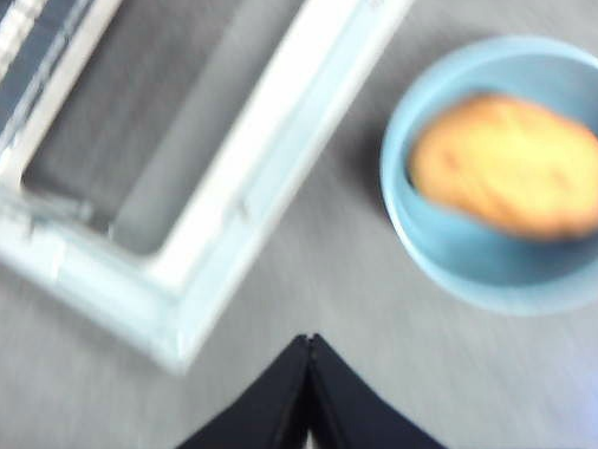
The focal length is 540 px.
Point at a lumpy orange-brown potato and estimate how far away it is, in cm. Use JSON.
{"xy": [502, 160], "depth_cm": 24.7}
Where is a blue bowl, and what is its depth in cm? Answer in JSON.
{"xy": [500, 272], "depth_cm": 26.7}
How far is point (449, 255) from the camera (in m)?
0.276
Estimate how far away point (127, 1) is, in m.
0.323
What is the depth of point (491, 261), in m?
0.275
